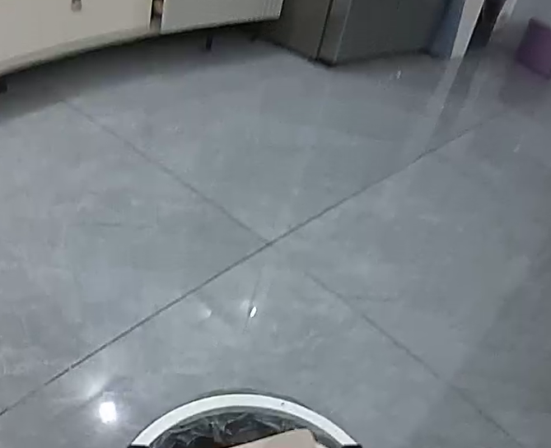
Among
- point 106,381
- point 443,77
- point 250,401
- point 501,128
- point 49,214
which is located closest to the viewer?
point 250,401

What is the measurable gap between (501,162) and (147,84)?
3.980ft

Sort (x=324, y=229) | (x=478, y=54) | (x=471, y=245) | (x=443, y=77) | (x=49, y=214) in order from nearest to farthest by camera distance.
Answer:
(x=49, y=214) → (x=324, y=229) → (x=471, y=245) → (x=443, y=77) → (x=478, y=54)

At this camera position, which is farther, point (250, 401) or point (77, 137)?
point (77, 137)

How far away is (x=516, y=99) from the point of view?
239.4cm

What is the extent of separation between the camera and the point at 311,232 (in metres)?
1.09

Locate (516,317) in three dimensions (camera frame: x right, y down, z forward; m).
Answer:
(0.544, 0.187, 1.030)

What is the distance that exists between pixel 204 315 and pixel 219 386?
5.68 inches

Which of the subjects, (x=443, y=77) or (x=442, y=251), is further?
(x=443, y=77)

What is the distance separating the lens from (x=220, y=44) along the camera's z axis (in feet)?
6.26

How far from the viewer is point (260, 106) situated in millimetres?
1527

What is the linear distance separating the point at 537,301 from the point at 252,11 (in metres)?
1.36

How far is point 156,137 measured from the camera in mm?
1272

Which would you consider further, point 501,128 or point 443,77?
point 443,77

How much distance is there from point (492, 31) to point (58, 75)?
9.704 feet

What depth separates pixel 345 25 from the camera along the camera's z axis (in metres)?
1.81

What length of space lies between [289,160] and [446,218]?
433mm

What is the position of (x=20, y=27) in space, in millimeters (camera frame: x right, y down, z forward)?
(-669, -568, 1183)

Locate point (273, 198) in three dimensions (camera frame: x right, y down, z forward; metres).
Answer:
(-0.005, -0.058, 1.155)

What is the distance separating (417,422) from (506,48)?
3.54 m

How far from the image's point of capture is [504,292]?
108.8 centimetres

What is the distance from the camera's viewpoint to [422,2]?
7.002ft

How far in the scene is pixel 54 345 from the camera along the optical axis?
73.4 centimetres
